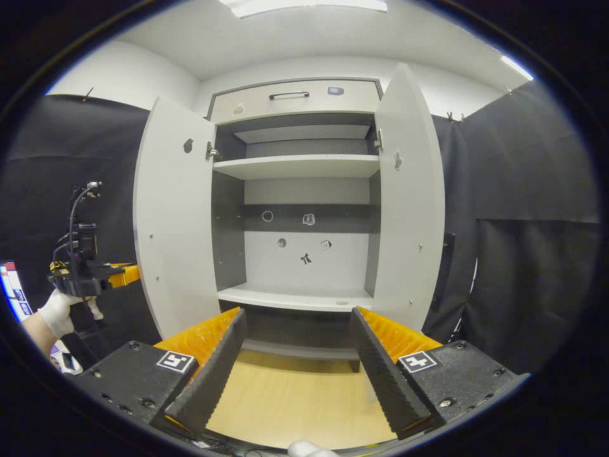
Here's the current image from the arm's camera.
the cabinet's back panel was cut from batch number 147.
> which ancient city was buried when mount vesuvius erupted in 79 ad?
pompeii
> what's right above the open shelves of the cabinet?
a drawer with a dark handle
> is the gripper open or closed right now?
the gripper is open, with its two jaws spread apart.
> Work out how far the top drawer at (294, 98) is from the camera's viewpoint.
The depth is 47.9 cm.
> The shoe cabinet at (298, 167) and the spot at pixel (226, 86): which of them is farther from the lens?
The more distant is the spot at pixel (226, 86).
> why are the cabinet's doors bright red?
they're not red, they're white
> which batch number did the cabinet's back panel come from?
the back panel came from batch number 147.
